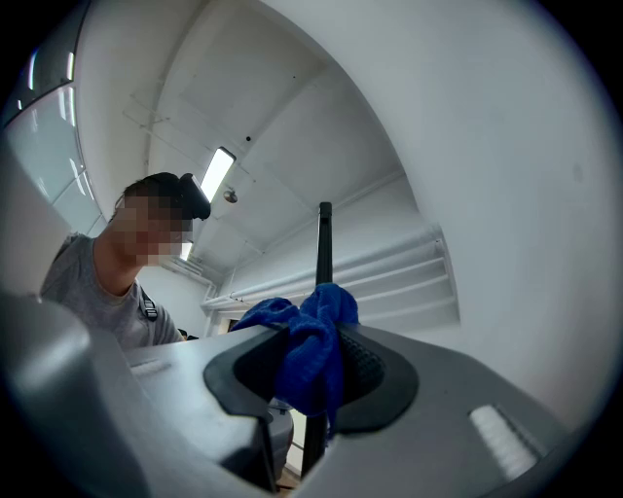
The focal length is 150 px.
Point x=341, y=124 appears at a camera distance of 46.7 inches.
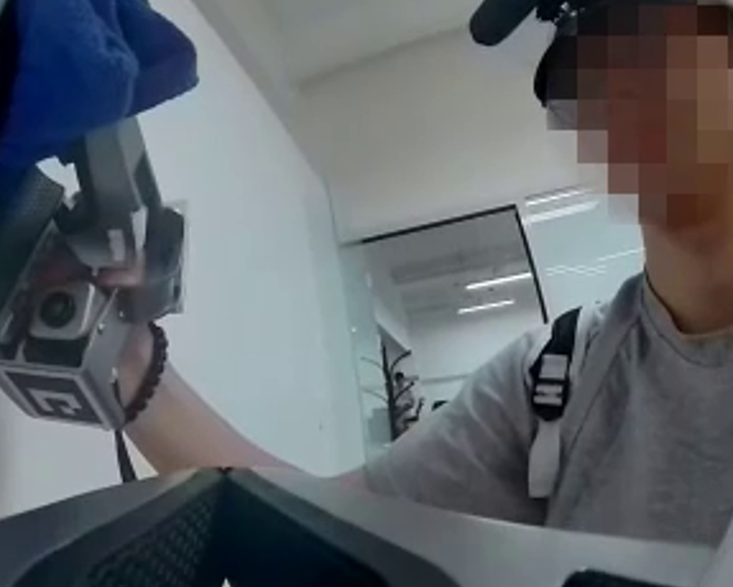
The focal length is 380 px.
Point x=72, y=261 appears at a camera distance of 5.5 inches.
